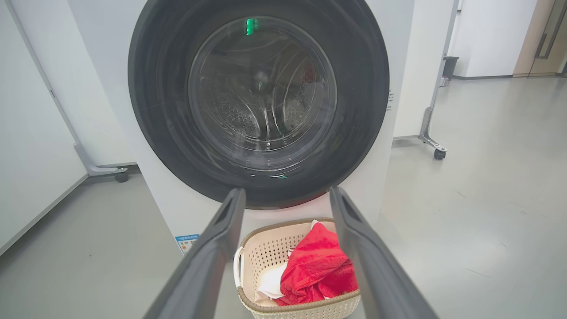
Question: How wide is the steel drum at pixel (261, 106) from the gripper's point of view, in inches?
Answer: About 10.7 inches

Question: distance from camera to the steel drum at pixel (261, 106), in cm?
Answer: About 46.3 centimetres

